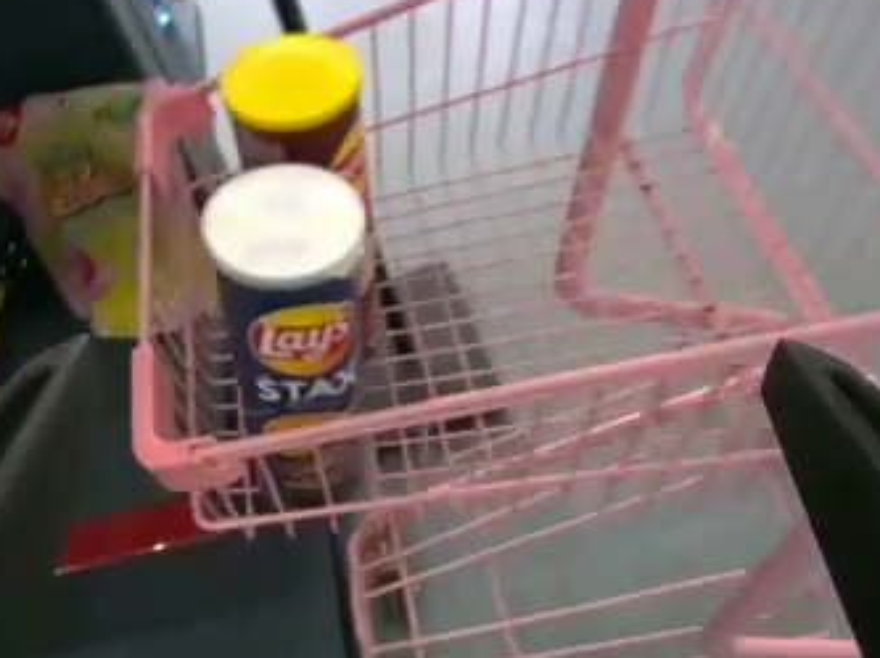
estimated width of the yellow lid	0.07 metres.
line length the can at x=286, y=212 to the yellow lid at x=292, y=77	0.10 metres.
the can at x=286, y=212 distance from viewpoint	0.37 metres.
depth reading for the yellow lid	0.43 metres.
